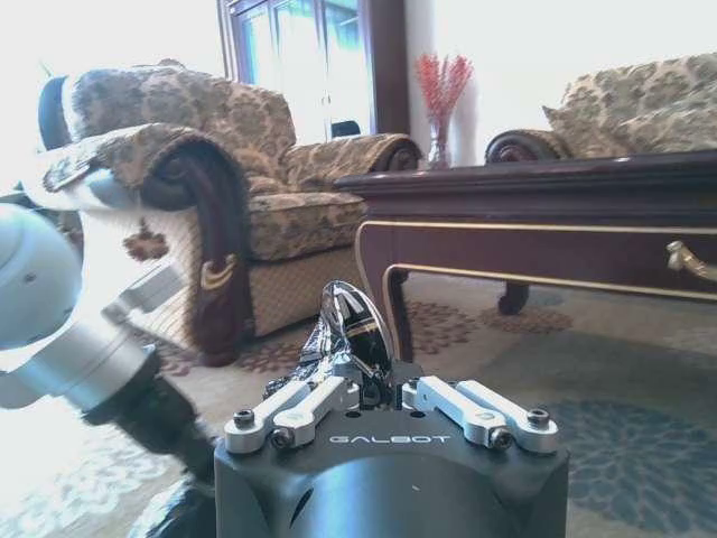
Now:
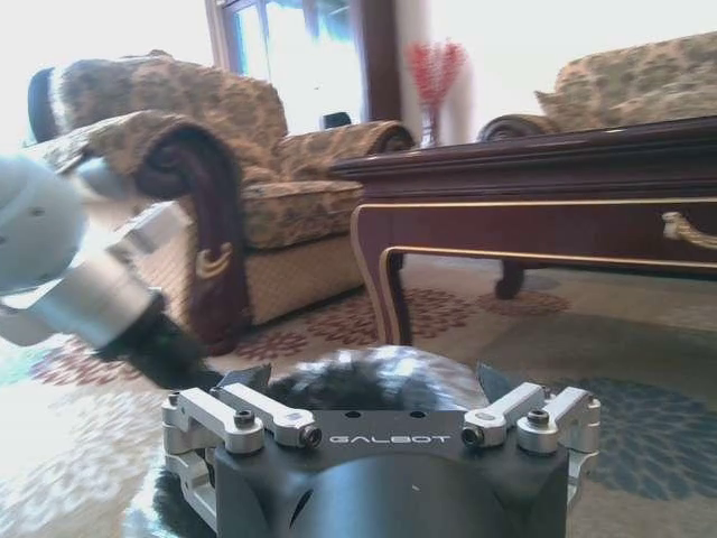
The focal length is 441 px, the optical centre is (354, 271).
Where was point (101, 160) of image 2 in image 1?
[108, 172]
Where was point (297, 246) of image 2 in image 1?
[301, 257]
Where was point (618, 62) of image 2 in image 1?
[627, 78]
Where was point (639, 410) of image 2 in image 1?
[640, 437]
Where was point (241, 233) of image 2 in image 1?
[246, 245]
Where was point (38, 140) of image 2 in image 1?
[49, 148]
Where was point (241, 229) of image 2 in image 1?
[246, 240]
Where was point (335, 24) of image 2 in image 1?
[345, 33]
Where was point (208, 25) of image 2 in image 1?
[220, 32]
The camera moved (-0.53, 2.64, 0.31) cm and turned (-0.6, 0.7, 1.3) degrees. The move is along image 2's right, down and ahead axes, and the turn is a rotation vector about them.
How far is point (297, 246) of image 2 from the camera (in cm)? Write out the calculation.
Same point in image 1: (301, 257)
Lens distortion: small
With the camera's turn undone = (301, 257) rotated by (0.6, -0.7, -1.3) degrees = (295, 254)
Shift in y = 254 − 246 = 8 px, too small to triangulate
Depth ≈ 144.3 cm
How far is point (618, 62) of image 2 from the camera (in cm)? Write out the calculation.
Same point in image 1: (627, 78)
Lens distortion: small
With the camera's turn undone = (627, 78) rotated by (0.6, -0.7, -1.3) degrees = (616, 68)
Shift in y = 68 − 62 = 6 px, too small to triangulate
Depth ≈ 213.0 cm
